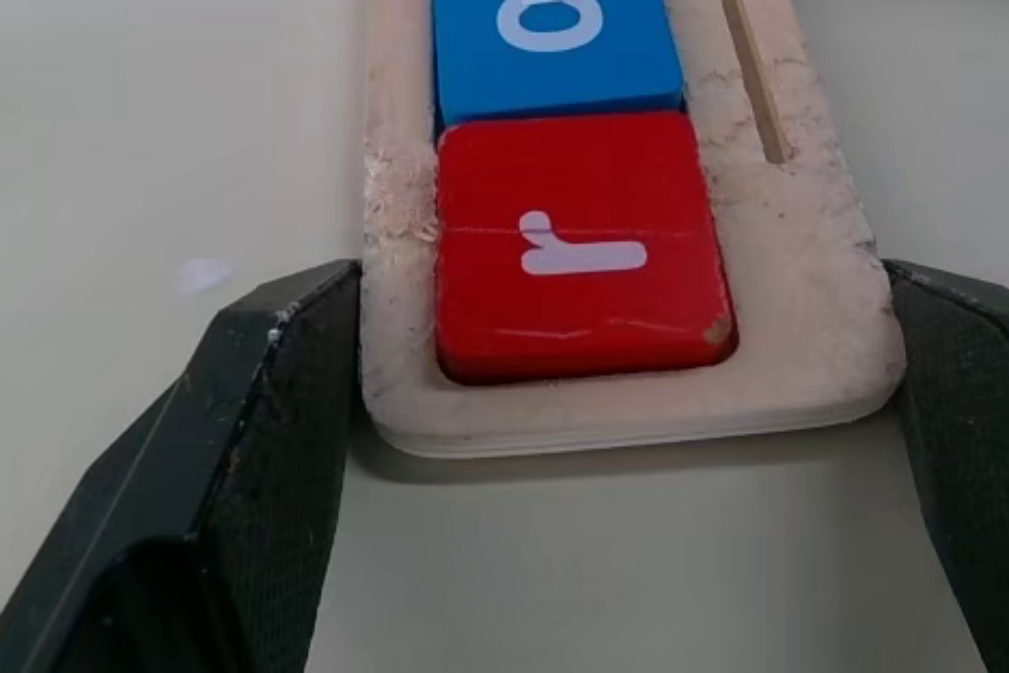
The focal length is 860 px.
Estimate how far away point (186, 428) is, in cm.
6.5
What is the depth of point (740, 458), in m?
0.092
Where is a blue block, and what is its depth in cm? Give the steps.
Location: (553, 29)
Opposite edges: (436, 38), (666, 21)
Size in pixels = √((666 - 436)² + (38 - 21)²) = 231 px
Real size ≈ 3.1 cm
Depth = focal length · real size / size in pixels = 860 · 3.1 / 231 = 11.5 cm
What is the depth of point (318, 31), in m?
0.135
